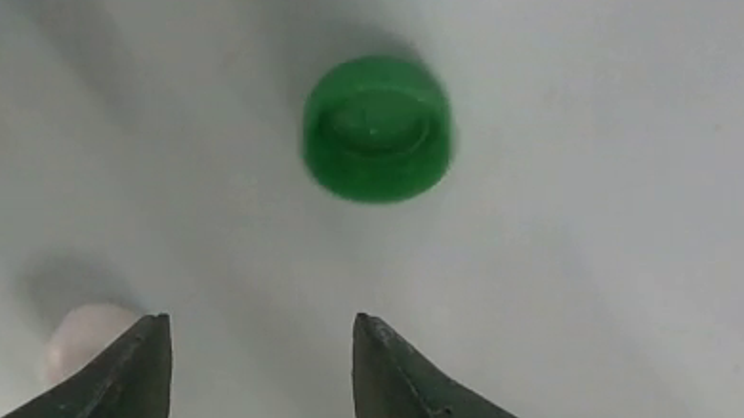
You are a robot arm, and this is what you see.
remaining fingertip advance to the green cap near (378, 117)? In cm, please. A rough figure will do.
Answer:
I'd say 4 cm.
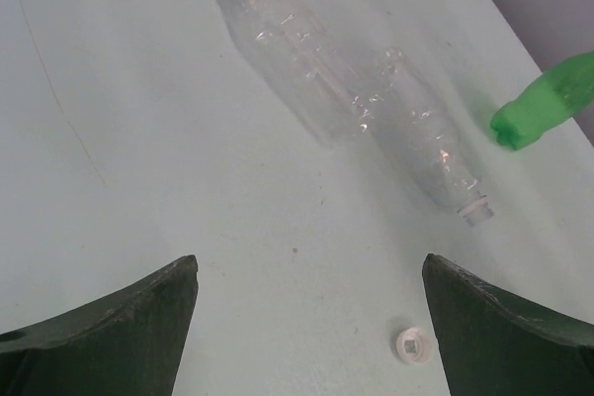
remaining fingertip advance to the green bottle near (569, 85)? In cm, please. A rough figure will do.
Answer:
I'd say 30 cm.
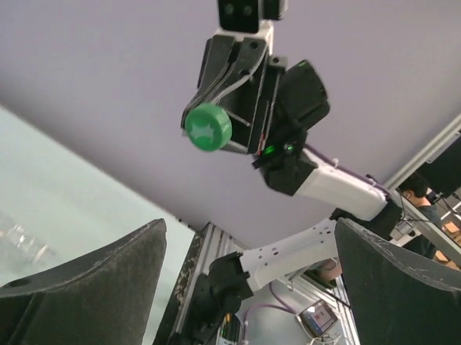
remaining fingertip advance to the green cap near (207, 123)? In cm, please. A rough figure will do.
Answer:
I'd say 7 cm.
